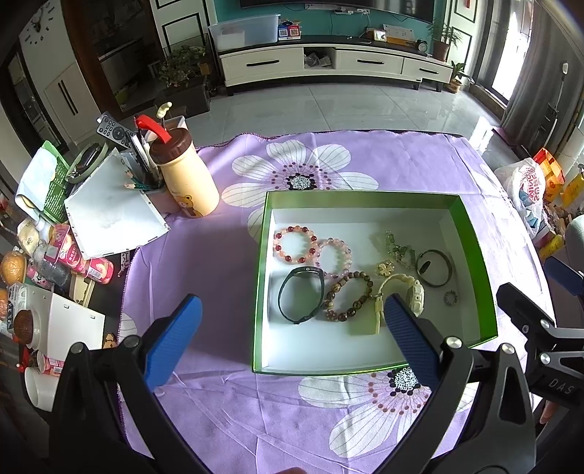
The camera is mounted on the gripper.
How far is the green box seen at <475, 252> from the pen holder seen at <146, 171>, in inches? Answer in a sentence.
The Euclidean distance from the green box seen at <475, 252> to the pen holder seen at <146, 171> measures 20.1 in.
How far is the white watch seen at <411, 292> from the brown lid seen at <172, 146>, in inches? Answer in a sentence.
distance from the white watch seen at <411, 292> to the brown lid seen at <172, 146> is roughly 13.7 in
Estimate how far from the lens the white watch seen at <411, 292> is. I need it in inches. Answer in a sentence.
The depth of the white watch seen at <411, 292> is 9.4 in.
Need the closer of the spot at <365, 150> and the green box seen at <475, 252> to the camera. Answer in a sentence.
Of the spot at <365, 150> and the green box seen at <475, 252>, the lower depth value goes to the green box seen at <475, 252>.
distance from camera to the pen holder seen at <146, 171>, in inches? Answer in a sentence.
The camera is separated from the pen holder seen at <146, 171> by 12.4 in.
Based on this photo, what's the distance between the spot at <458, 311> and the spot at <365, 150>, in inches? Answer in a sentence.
The real-world distance between the spot at <458, 311> and the spot at <365, 150> is approximately 13.4 in.
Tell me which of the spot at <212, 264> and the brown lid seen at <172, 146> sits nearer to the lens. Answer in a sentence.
Out of the spot at <212, 264> and the brown lid seen at <172, 146>, closest to the camera is the brown lid seen at <172, 146>.
